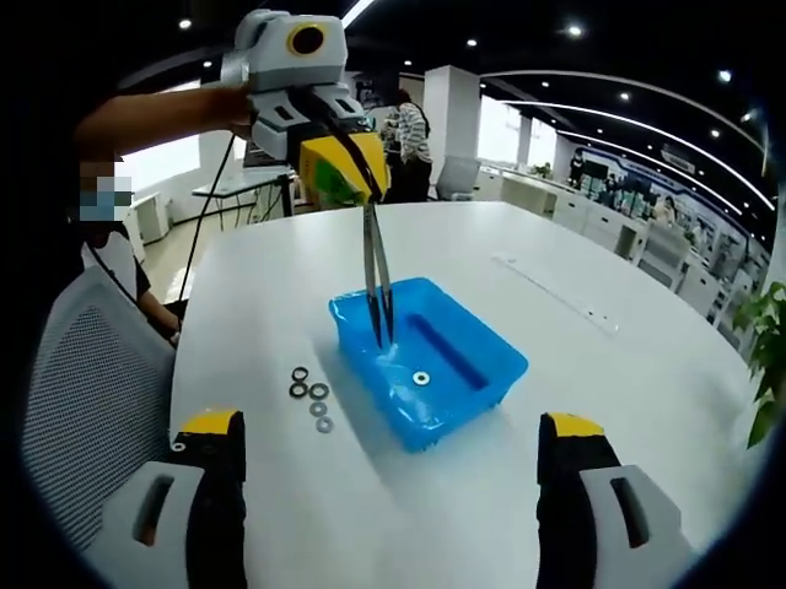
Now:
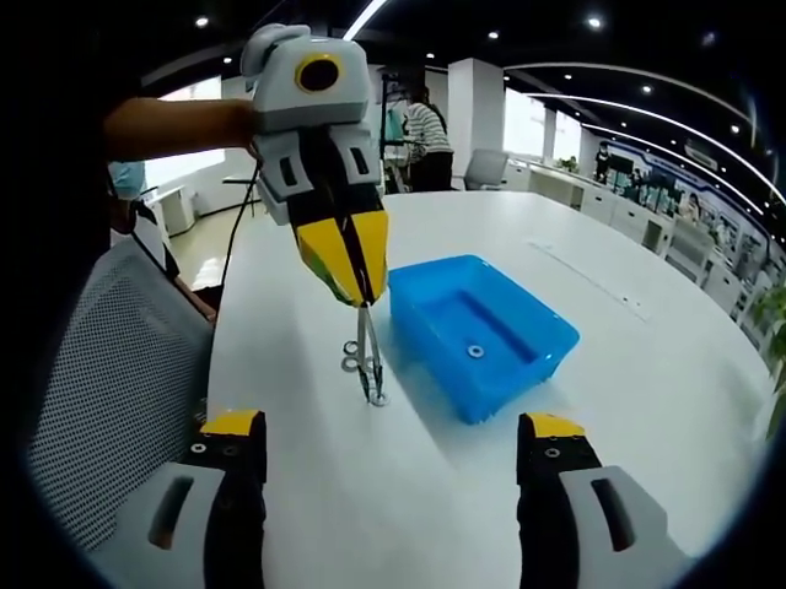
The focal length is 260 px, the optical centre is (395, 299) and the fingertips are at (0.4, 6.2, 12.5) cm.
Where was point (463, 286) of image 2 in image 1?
[414, 310]
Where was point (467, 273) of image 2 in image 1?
[418, 296]
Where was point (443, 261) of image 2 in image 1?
[393, 286]
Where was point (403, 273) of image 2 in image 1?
[350, 299]
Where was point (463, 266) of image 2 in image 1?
[414, 290]
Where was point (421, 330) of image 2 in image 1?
[366, 358]
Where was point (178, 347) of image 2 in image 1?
[142, 372]
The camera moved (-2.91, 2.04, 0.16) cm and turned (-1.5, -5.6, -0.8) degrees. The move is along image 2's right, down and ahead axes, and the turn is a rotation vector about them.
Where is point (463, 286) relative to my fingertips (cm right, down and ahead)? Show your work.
In image 1: (414, 310)
Lens distortion: too large to triangulate
Estimated depth ~ 31.7 cm
Right of the camera ~ 8.6 cm
Down from the camera ~ -1.7 cm
From the fingertips = (right, down, depth) - fingertips = (8.6, -1.7, 31.7) - (0.4, 6.2, 12.5) = (8.2, -7.9, 19.2) cm
Would the fingertips close on that exact spot? no
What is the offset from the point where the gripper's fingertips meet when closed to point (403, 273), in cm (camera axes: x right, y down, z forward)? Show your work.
In image 1: (350, 299)
Lens distortion: small
With the camera's turn undone = (350, 299) rotated by (1.5, 5.6, 0.8) degrees = (376, 292)
Disparity in x = 376 - 403 = -27 px
Pixels from centre = 376 - 395 = -19 px
Depth = (focal length * move right - pixels from centre * move ahead) / disparity = (260 * (-2.91) - (-19) * 0.16) / (-27) = (-756.6 - (-3.04)) / (-27) = -753.56 / (-27) = 27.9 cm
Right of the camera = (x - centre x) * depth / focal length = (403 - 395) * 27.9 / 260 = 0.9 cm
Down from the camera = (y - centre y) * depth / focal length = (273 - 299) * 27.9 / 260 = -2.8 cm
From the fingertips = (right, down, depth) - fingertips = (0.9, -2.8, 27.9) - (0.4, 6.2, 12.5) = (0.5, -9.0, 15.4) cm
Would the fingertips close on that exact spot? no
